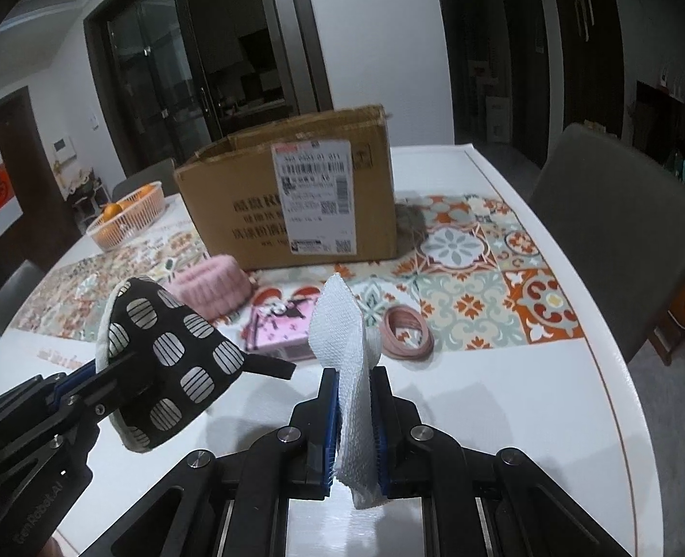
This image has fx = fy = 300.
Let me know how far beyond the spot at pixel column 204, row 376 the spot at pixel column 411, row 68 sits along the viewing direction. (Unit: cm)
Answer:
98.5
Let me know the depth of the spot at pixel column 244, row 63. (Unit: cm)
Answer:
288.2
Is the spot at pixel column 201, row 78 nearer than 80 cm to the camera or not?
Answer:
No
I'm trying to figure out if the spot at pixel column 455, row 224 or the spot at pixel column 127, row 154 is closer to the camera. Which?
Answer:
spot at pixel column 455, row 224
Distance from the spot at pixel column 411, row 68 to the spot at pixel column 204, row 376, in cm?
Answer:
148.2
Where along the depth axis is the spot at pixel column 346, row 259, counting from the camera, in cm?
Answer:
32.7
